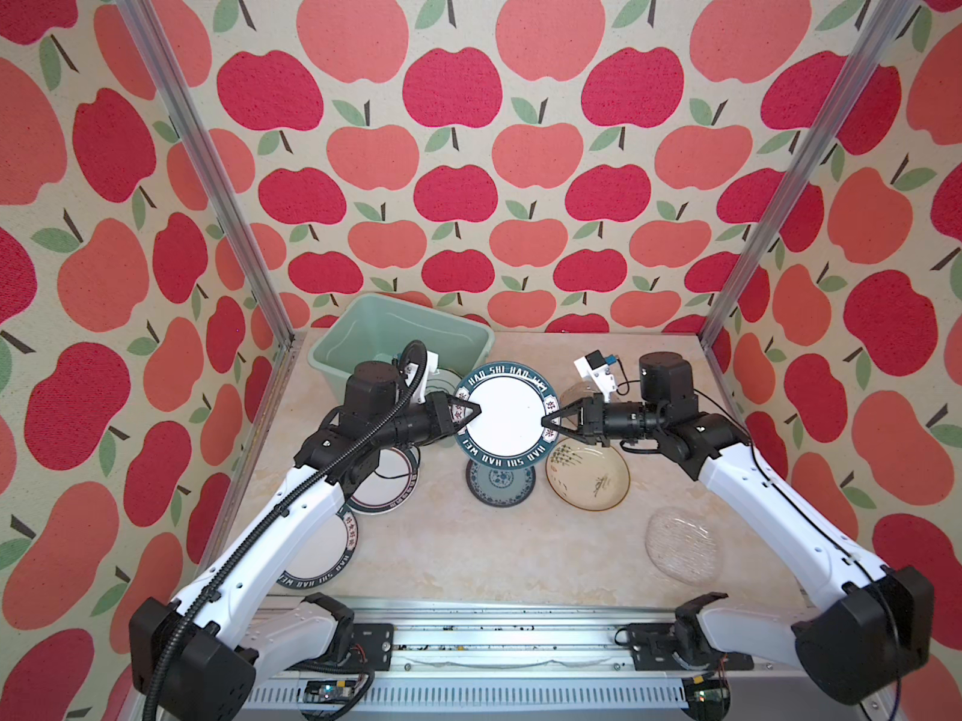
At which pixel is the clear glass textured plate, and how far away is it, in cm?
(685, 546), 87.0 cm
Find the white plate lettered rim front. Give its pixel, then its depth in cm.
(333, 548), 84.6 cm
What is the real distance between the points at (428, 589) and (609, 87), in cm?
99.9
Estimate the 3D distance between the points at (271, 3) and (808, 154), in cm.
101.3
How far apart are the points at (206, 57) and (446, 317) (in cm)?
63.2
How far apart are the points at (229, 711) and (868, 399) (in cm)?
101.3
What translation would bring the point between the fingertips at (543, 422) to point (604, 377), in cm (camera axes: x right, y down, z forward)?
9.5, -7.4, -1.8
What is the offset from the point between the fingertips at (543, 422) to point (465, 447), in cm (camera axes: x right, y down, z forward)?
-12.6, 3.5, -3.6
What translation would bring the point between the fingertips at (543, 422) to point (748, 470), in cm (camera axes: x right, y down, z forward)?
20.5, 3.3, -20.8
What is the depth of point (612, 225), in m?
1.032
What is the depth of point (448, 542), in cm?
87.4
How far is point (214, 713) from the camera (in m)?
0.401
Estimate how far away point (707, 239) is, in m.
1.042
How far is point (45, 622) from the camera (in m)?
0.574
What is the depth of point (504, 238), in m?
1.053
